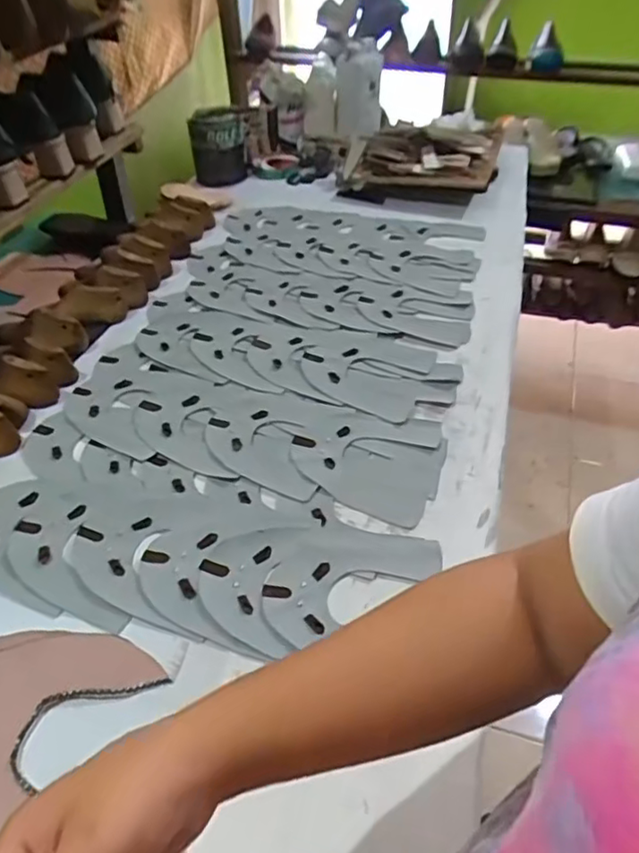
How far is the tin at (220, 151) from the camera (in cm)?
126.4
